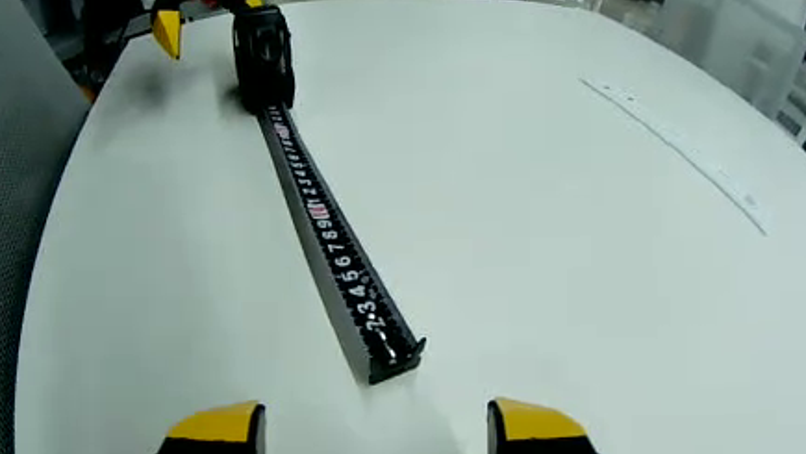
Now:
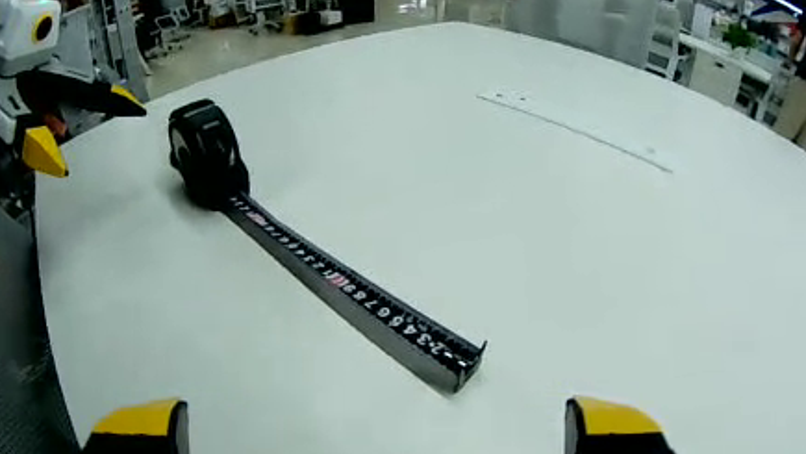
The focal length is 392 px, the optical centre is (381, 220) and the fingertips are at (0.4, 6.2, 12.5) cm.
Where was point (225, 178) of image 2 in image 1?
[268, 85]
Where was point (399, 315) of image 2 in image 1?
[356, 271]
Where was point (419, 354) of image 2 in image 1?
[350, 323]
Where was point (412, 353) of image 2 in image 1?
[344, 318]
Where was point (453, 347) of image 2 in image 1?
[392, 329]
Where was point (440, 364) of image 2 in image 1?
[364, 344]
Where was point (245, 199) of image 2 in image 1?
[283, 110]
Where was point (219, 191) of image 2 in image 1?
[259, 96]
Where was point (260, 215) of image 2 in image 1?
[286, 129]
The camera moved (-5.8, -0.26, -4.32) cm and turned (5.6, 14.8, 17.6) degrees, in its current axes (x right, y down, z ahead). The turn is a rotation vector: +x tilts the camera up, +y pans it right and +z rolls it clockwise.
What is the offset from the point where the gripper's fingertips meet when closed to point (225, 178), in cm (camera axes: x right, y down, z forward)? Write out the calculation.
Same point in image 1: (268, 85)
Lens distortion: small
Corrected for the turn = (268, 85) rotated by (-5.6, -14.8, -17.6) degrees = (117, 172)
Shift in x = 117 − 225 = -108 px
Pixels from centre = 117 − 381 = -264 px
Depth = (focal length × move right − pixels from centre × move ahead) ÷ shift = (392 × (-5.8) − (-264) × (-4.32)) ÷ (-108) = (-2273.6 − 1140.48) ÷ (-108) = -3414.08 ÷ (-108) = 31.6 cm
Right of the camera ≈ -13.4 cm
Down from the camera ≈ -3.5 cm
Offset = (right, down, depth) − fingertips = (-13.4, -3.5, 31.6) − (0.4, 6.2, 12.5) = (-13.8, -9.7, 19.1) cm
Between the fingers? no
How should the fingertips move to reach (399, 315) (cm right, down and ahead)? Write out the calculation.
Same point in image 1: (356, 271)
Lens distortion: small
Corrected for the turn = (356, 271) rotated by (-5.6, -14.8, -17.6) degrees = (275, 335)
Shift in x = 275 − 399 = -124 px
Pixels from centre = 275 − 381 = -106 px
Depth = (focal length × move right − pixels from centre × move ahead) ÷ shift = (392 × (-5.8) − (-106) × (-4.32)) ÷ (-124) = (-2273.6 − 457.92) ÷ (-124) = -2731.52 ÷ (-124) = 22.0 cm
Right of the camera ≈ 1.0 cm
Down from the camera ≈ 5.5 cm
Offset = (right, down, depth) − fingertips = (1.0, 5.5, 22.0) − (0.4, 6.2, 12.5) = (0.6, -0.7, 9.5) cm
Between the fingers? no
